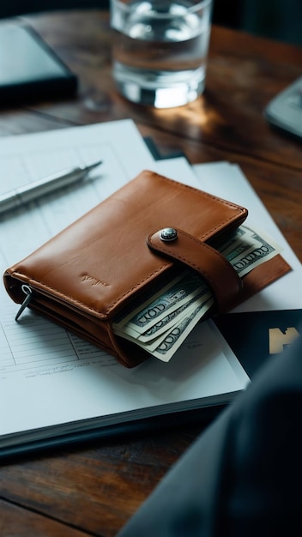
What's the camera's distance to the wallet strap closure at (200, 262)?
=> The camera is 69.9 cm from the wallet strap closure at (200, 262).
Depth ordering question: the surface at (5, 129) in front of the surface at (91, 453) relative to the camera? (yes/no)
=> no
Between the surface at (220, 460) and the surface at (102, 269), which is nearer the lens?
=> Closer: the surface at (220, 460)
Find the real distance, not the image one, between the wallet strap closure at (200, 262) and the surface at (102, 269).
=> Around 6.0 cm, point to point.
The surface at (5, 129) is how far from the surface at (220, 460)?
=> 44.0 cm
